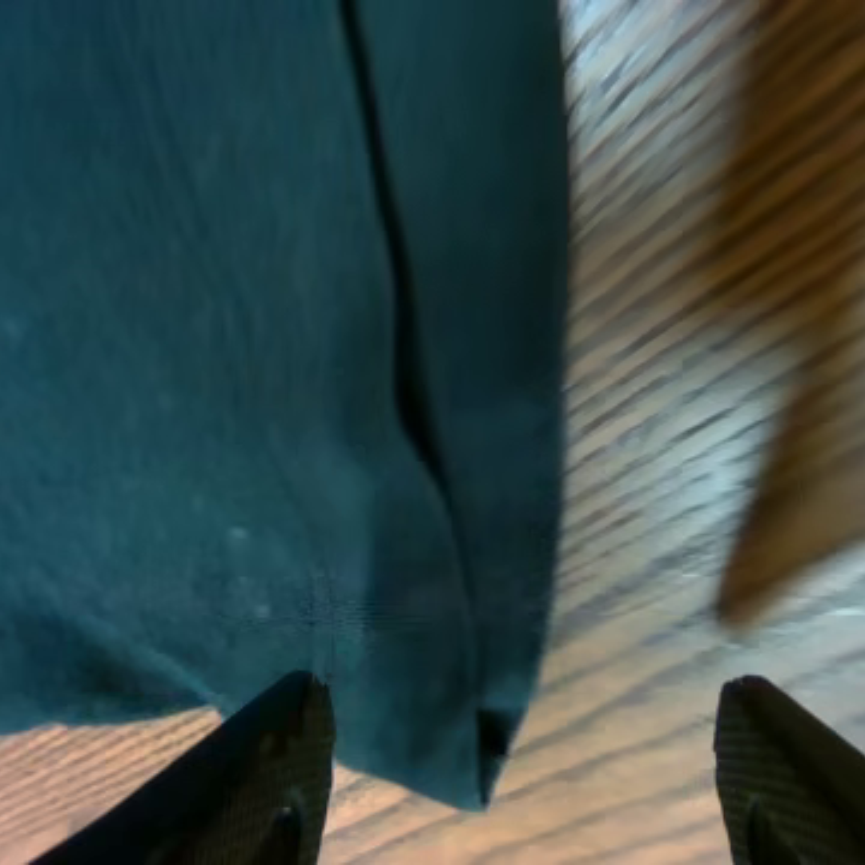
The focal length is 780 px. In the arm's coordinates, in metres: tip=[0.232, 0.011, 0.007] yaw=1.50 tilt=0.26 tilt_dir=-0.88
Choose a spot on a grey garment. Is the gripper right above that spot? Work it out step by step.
Grey garment: at (162, 227)
Going straight down, the gripper lands at: (545, 605)
Error right in the picture: about -0.045 m
Error up in the picture: about 0.052 m
Picture right, in the arm's axes = (cos(yaw), sin(yaw)) = (cos(1.50), sin(1.50)) = (0.071, 0.997)
Picture up, in the arm's axes = (-sin(yaw), cos(yaw)) = (-0.997, 0.071)
Move = error right * picture right + error up * picture up = -0.045 * (0.071, 0.997) + 0.052 * (-0.997, 0.071) = (-0.055, -0.041) m
New position = tip + move = (0.232, 0.011) + (-0.055, -0.041) = (0.177, -0.030) m
Length of the move = sqrt((-0.055)^2 + (-0.041)^2) = 0.069 m
Lined up (within 0.02 m)? 0.069 >= 0.02, so no
